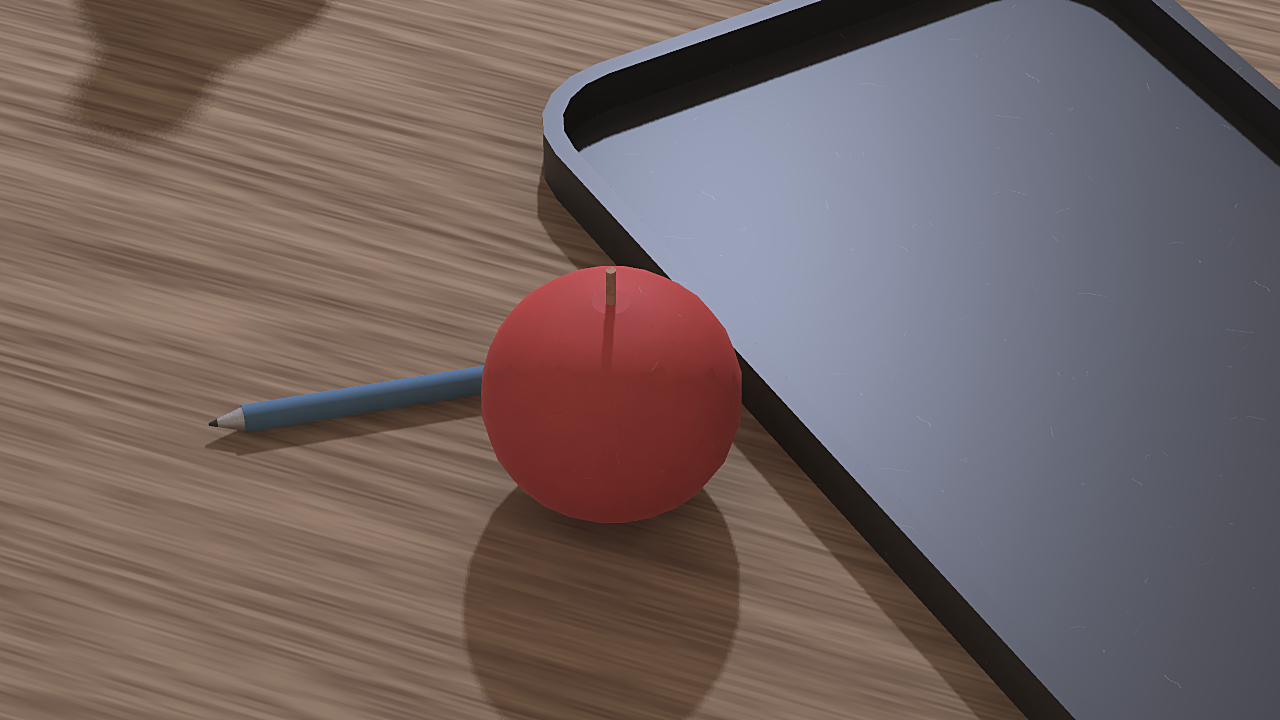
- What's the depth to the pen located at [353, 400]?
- I'd estimate 1002 mm.
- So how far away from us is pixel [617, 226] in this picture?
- Close to 1044 mm.
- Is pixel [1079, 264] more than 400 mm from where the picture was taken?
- Yep.
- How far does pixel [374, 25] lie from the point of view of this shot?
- Somewhere near 1138 mm.
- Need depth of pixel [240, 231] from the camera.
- Its depth is about 1065 mm.
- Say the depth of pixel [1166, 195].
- It's about 1072 mm away.
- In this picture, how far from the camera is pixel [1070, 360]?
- Depth: 1018 mm.
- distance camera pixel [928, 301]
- Somewhere near 1037 mm.
